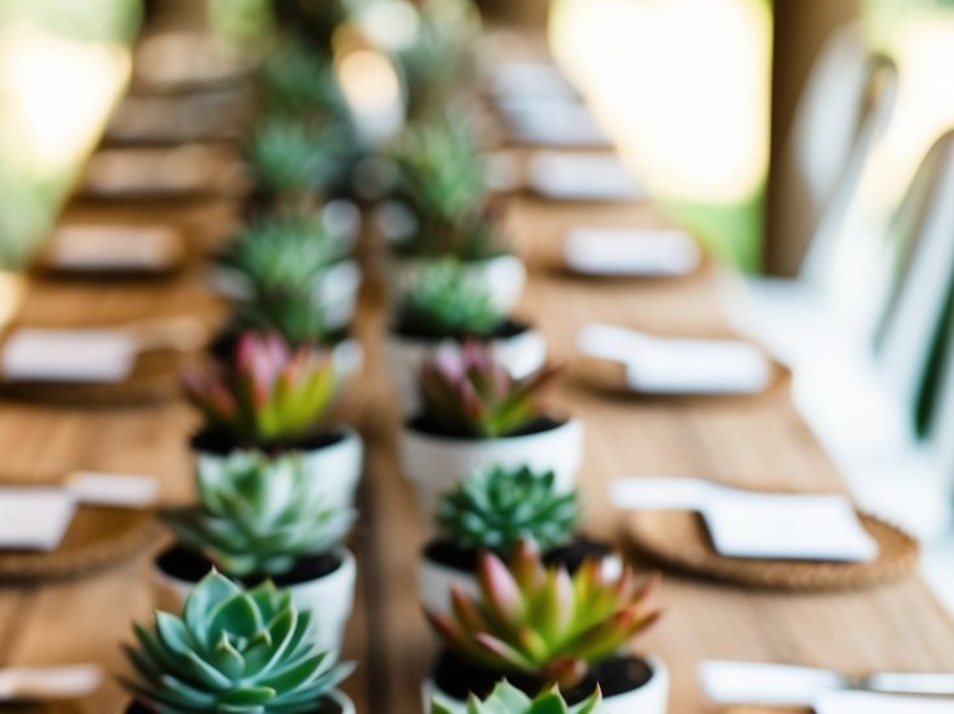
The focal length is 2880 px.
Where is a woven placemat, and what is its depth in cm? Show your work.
Position in the image: (769, 572)
Edge pixels: (630, 537), (911, 568)
Apparent size = √((911 - 630)² + (568 - 537)²) = 283 px
Physical size ≈ 14.8 cm
Distance = focal length × physical size / apparent size = 2880 × 14.8 / 283 = 150.6 cm
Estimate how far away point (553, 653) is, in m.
1.174
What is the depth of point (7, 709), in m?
1.320
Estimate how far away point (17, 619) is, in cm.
146.2
